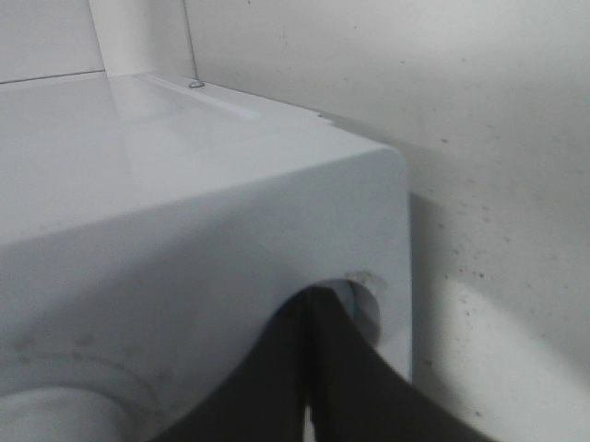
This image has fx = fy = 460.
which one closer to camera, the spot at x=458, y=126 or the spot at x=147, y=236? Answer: spot at x=147, y=236
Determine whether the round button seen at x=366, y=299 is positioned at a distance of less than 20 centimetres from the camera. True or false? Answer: true
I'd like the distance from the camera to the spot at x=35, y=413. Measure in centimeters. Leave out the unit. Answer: 8.2
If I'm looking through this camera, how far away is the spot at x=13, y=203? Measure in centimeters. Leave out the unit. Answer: 9.2
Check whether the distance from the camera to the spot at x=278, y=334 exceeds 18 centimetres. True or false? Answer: false
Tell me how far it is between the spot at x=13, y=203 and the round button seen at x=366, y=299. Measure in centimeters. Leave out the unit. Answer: 8.2
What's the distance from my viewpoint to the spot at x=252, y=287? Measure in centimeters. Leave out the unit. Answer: 9.9
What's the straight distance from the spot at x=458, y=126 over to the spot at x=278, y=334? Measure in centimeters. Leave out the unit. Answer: 6.7
